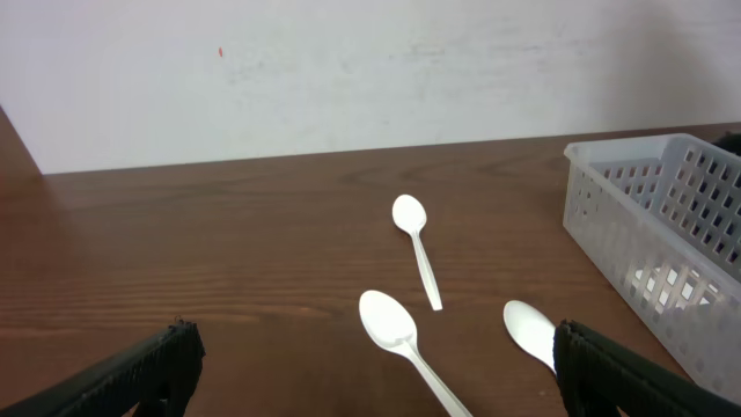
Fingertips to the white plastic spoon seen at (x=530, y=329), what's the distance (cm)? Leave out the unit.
23.5
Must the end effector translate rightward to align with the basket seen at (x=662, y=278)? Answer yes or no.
Yes
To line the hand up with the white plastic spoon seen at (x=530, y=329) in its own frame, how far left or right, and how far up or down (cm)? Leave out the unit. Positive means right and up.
(12.2, -13.7)
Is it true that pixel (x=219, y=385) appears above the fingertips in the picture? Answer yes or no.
No
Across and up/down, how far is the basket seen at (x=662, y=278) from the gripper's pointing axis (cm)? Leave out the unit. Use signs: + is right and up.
(20.4, -8.6)
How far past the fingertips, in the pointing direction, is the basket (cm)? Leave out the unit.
14.3
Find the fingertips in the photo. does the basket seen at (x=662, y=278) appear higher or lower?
Higher
